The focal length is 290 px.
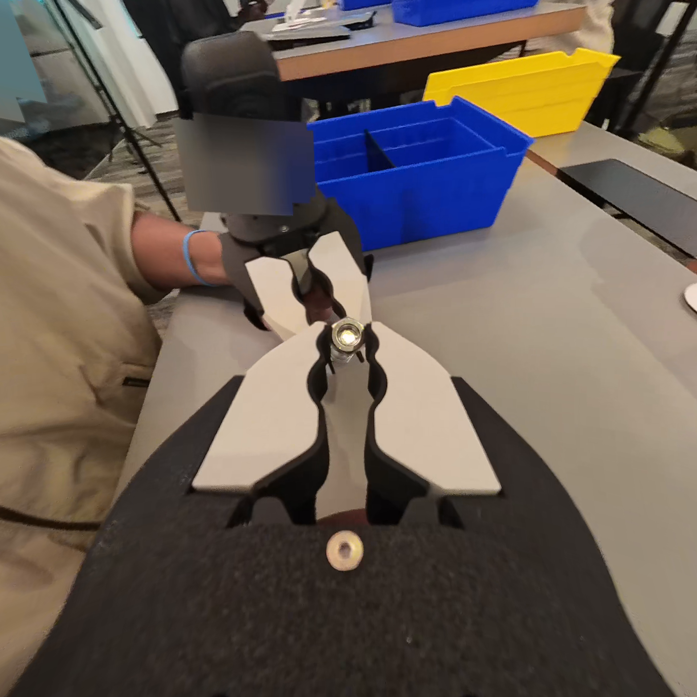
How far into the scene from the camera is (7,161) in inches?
9.65

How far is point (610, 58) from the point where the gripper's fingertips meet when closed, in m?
0.719

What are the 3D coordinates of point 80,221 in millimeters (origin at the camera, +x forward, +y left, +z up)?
(292, 268, 127)

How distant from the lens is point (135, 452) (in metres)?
0.251

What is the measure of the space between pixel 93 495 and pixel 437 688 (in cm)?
34.8

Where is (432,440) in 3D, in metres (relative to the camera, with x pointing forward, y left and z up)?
(0.073, -0.021, -0.023)

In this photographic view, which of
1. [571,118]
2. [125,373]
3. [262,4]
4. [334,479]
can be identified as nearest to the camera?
[334,479]

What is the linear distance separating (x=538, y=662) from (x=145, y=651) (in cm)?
5.2

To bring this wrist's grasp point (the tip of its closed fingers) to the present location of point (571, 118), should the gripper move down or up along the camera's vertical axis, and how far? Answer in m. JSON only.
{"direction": "up", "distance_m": 0.417}

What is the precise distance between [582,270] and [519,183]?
22.1 cm

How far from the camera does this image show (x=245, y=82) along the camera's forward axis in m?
0.141

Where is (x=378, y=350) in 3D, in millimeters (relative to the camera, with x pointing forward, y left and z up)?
(108, -11, -1)

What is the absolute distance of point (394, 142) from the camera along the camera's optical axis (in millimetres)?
470

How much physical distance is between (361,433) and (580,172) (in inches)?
21.63

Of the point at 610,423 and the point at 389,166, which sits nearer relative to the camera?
the point at 610,423

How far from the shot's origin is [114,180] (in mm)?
2766

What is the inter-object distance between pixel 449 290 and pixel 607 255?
0.631 feet

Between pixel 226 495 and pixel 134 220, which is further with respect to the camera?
pixel 134 220

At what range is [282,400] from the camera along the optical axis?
0.278 feet

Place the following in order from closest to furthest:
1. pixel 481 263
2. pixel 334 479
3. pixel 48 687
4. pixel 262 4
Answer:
pixel 48 687, pixel 334 479, pixel 481 263, pixel 262 4

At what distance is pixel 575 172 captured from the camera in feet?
1.533

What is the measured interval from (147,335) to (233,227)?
0.231 metres

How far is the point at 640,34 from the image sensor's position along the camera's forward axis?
3.253 feet

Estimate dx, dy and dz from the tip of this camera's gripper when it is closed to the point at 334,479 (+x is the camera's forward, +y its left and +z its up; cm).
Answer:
(7.9, 1.0, -10.9)

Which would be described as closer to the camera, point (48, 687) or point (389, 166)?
point (48, 687)

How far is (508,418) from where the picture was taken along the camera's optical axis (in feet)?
0.777

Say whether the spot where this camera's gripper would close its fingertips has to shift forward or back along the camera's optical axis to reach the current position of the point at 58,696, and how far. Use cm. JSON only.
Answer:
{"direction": "back", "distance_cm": 10.7}
